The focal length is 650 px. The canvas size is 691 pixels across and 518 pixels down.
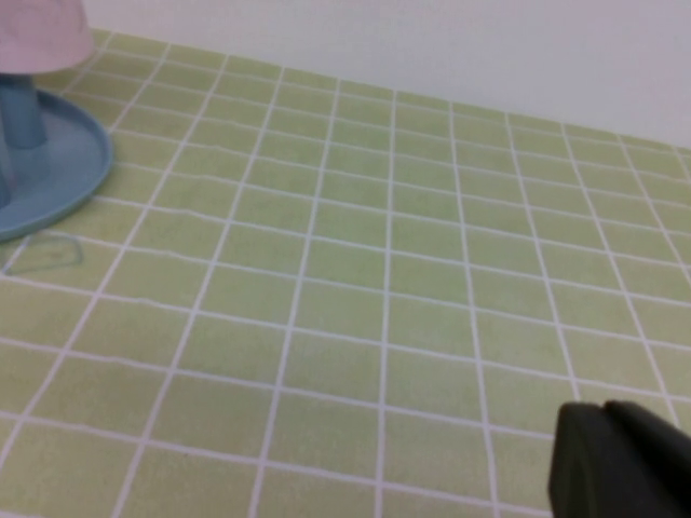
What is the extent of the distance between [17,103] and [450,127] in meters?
0.31

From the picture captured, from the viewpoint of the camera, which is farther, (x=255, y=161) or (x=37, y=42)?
(x=255, y=161)

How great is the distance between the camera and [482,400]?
318mm

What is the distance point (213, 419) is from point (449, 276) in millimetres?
167

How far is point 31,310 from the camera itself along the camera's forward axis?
314 millimetres

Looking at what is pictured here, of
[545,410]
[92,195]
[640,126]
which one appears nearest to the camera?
[545,410]

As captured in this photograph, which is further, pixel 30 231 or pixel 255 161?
pixel 255 161

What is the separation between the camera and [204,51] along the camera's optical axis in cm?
54.4

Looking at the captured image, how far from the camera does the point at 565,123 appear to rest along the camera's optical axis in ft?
1.81

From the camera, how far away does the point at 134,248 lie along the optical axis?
35.8cm

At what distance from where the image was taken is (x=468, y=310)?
0.36 m

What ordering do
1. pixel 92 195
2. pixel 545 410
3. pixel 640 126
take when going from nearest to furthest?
pixel 545 410
pixel 92 195
pixel 640 126

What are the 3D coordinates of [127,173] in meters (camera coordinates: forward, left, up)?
(0.407, 0.130, 0.059)

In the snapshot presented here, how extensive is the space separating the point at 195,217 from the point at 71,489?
179 mm

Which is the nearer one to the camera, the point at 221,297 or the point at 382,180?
the point at 221,297

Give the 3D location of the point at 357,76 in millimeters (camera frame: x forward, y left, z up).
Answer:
(546, -17, 160)

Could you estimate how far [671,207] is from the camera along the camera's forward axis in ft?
1.58

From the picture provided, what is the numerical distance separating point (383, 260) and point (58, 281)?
17.7 centimetres

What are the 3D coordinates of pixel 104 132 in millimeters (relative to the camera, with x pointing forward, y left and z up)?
(418, 148, 86)

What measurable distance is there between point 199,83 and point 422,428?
331 millimetres

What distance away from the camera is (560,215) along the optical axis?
450 millimetres

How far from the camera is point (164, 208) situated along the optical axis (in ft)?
1.27

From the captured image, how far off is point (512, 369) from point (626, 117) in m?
0.31
